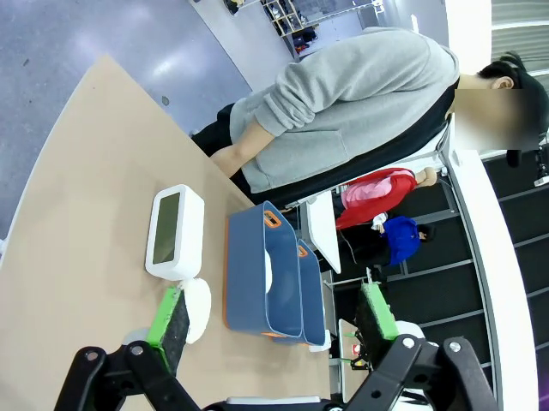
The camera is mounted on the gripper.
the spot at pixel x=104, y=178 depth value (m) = 0.38
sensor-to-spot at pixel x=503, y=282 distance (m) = 3.55
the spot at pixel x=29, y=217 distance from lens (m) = 0.26
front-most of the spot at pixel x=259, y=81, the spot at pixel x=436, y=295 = spot at pixel x=259, y=81
